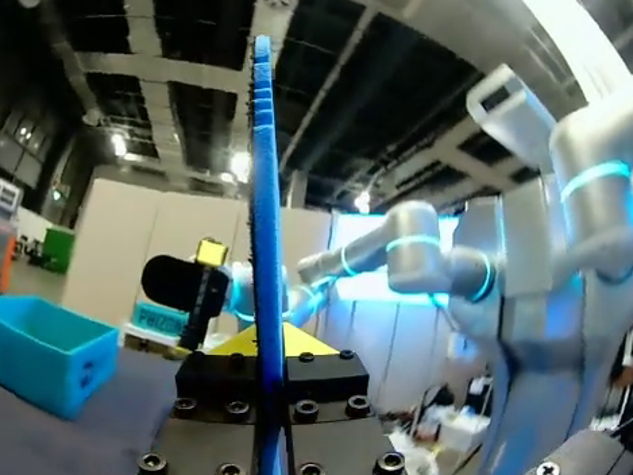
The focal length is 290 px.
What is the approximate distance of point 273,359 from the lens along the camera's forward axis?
3.06 inches

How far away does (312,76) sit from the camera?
4.543m

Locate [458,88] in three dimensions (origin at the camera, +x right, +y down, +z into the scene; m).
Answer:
(2.700, -2.600, 4.232)

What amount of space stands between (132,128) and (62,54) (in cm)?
274.3

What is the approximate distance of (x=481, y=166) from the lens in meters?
5.786

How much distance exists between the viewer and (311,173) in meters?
7.245

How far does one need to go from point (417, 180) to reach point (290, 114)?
353.2 centimetres

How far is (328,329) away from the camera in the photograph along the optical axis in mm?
2300

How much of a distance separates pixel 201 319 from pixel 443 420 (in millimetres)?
2445

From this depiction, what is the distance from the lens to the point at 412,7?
2.773m

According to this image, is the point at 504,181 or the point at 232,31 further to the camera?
the point at 504,181

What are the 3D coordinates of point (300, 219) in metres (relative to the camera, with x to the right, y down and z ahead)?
(-0.139, -0.156, 2.454)

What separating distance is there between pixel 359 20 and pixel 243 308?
4.545m

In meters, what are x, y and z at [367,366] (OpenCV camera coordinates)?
(0.497, 1.172, 2.397)

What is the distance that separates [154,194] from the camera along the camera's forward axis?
2354 mm

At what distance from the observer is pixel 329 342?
7.497 ft

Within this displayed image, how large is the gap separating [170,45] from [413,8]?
13.488 feet

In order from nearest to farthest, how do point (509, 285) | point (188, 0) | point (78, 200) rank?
1. point (509, 285)
2. point (188, 0)
3. point (78, 200)

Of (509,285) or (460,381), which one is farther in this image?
(460,381)

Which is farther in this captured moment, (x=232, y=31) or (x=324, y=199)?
(x=324, y=199)

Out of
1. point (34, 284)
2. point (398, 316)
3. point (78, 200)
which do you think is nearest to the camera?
point (398, 316)

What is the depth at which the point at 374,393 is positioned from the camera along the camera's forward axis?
237.2 centimetres

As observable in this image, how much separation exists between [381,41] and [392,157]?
2937 mm
